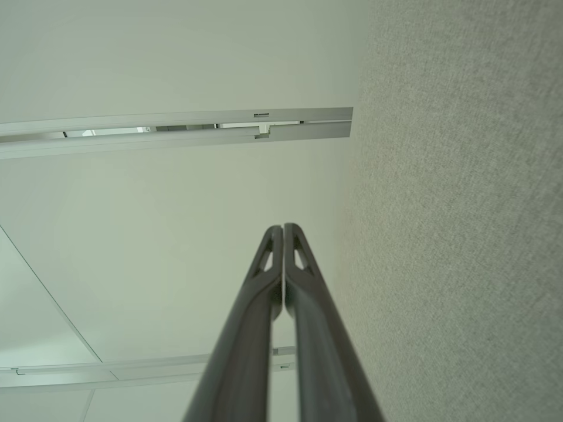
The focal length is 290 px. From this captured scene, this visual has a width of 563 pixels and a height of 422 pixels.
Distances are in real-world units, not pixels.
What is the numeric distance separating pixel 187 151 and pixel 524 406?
27.55 inches

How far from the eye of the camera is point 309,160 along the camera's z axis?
75.0 centimetres

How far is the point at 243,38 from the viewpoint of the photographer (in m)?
0.59

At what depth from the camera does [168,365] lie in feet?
3.78

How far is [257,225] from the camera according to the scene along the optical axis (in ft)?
2.77

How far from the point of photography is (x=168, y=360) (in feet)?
3.77

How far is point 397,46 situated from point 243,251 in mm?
721

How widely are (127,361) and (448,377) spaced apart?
1280 mm

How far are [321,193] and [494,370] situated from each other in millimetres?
660

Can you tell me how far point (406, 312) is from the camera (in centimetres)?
26.2

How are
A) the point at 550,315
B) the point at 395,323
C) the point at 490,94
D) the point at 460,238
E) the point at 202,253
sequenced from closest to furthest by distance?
the point at 550,315, the point at 490,94, the point at 460,238, the point at 395,323, the point at 202,253

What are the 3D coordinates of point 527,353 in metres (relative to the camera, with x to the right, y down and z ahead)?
(0.126, 0.073, 0.147)

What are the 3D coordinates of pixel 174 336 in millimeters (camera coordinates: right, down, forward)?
(-403, 471, 1073)

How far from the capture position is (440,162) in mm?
206

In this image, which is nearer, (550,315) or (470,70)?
(550,315)

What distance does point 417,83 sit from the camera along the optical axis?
0.758 feet

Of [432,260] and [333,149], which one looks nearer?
[432,260]

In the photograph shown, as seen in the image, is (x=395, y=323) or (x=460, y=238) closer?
(x=460, y=238)

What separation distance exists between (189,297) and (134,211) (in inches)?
14.43

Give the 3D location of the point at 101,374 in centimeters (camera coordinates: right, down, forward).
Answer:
(-73.0, 66.2, 112.9)

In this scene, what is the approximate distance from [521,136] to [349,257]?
0.30 m

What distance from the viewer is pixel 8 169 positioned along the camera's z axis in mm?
653

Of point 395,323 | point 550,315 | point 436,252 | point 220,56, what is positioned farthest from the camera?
point 220,56
